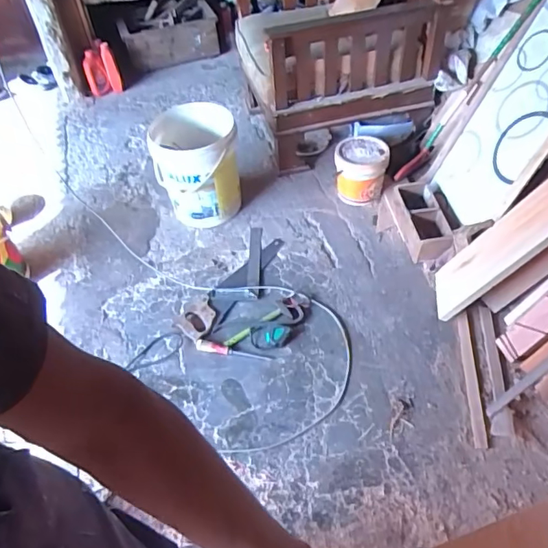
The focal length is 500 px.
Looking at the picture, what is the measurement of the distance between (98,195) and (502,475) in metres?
1.771

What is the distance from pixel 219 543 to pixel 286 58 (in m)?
1.645

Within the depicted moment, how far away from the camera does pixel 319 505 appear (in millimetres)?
1245

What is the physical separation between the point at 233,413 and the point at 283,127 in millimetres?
1095

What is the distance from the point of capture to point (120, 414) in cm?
37.6

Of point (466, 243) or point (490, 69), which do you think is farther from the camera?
point (490, 69)

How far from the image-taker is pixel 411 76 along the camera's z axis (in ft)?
6.905

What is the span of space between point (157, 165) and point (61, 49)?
3.474 feet

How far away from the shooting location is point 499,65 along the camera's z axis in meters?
1.736

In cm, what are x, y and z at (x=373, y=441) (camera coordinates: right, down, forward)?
(26.4, 44.5, 133.6)

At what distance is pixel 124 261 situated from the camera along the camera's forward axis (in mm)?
1791

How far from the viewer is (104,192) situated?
6.968 feet

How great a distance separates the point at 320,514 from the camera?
4.037 ft

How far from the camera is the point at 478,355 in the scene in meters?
1.502

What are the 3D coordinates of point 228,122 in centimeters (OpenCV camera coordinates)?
(-16.1, -53.4, 176.9)

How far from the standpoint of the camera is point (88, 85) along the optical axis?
244.4 centimetres

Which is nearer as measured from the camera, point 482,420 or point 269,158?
point 482,420

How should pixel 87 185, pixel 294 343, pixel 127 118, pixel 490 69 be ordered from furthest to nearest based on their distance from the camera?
pixel 127 118, pixel 87 185, pixel 490 69, pixel 294 343

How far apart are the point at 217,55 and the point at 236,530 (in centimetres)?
261.1

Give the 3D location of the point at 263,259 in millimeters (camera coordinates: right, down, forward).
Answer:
(-38, -52, 1799)

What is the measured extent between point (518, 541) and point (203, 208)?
150.4cm

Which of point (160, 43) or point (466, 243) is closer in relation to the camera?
point (466, 243)

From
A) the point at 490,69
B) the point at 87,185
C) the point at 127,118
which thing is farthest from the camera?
the point at 127,118
